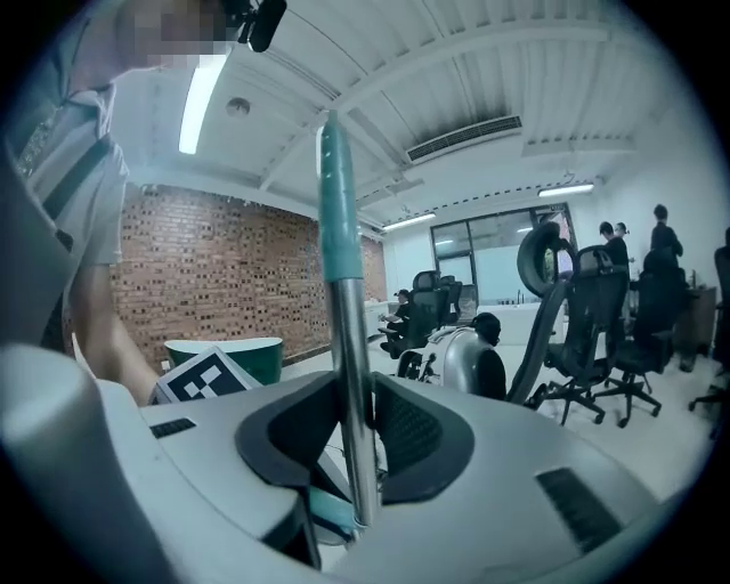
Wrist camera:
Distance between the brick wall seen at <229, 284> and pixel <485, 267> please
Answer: 4.65 m.
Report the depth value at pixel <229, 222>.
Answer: 1.77 m.
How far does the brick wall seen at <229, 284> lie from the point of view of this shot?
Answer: 1.78 m.
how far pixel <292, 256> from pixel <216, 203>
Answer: 1.27 m.
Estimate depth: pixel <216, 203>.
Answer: 1.61 m.
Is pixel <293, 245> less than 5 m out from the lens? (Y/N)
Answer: Y.
